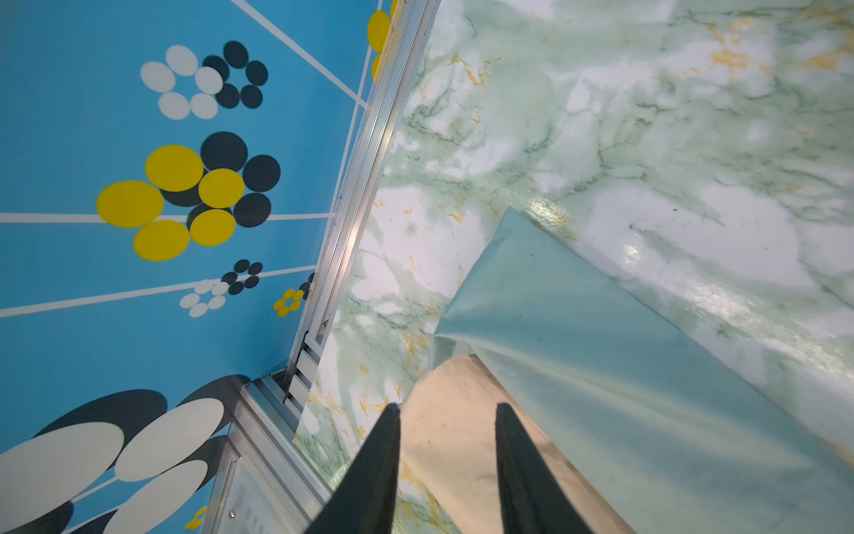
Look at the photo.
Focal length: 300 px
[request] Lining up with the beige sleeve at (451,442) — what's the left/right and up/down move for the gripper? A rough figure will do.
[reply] right by 6mm / down by 75mm
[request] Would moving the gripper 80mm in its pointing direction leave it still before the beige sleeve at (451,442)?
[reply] nope
